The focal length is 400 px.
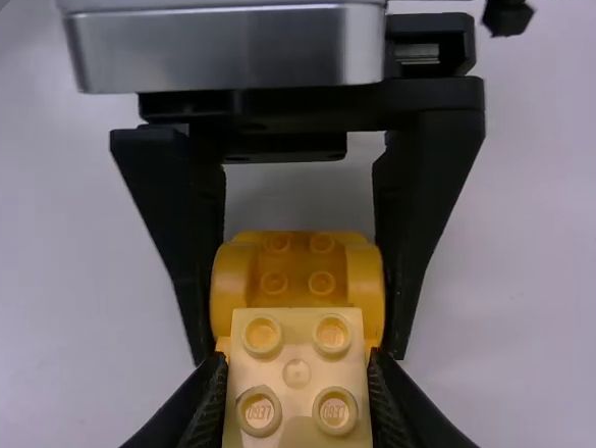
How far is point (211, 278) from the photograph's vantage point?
13.0 cm

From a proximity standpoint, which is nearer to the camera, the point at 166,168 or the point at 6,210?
the point at 166,168

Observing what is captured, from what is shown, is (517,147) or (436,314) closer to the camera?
(436,314)

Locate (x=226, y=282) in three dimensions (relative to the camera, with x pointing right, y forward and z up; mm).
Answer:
(-22, 124, -18)

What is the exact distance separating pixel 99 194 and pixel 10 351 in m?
0.08

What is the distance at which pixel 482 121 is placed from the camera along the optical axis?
10.6 cm

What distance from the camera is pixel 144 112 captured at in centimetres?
11.2

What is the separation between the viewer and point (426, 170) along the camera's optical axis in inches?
4.31

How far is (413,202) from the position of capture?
0.11 m

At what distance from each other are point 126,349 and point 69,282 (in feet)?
0.14

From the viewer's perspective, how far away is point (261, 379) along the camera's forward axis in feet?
0.30

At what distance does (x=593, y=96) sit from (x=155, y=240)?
24.6cm

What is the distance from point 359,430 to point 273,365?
23mm

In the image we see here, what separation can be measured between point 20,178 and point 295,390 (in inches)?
7.51

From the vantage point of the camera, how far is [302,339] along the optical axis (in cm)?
9.5

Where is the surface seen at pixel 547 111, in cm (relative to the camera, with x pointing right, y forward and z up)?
(13.6, 21.6, 6.1)

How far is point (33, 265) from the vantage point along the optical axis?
172 millimetres

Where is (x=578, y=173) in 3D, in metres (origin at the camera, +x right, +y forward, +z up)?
(0.134, 0.190, 0.024)

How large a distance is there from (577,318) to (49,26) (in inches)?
14.42

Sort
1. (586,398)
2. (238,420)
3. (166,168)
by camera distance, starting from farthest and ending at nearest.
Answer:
(586,398), (166,168), (238,420)

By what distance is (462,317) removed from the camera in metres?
0.15

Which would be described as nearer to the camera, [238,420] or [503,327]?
[238,420]

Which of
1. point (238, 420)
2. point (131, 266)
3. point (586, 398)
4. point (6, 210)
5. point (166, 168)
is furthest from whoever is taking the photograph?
point (6, 210)
